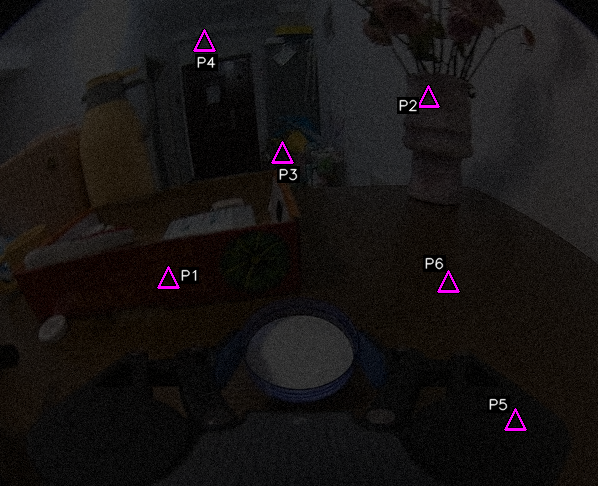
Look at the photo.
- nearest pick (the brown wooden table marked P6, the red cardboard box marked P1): The red cardboard box.
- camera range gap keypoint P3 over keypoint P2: 245 centimeters.
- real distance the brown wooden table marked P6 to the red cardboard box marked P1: 27 centimeters.
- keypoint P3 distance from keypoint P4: 288 centimeters.
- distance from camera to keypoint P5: 4 centimeters.
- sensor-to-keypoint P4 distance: 319 centimeters.
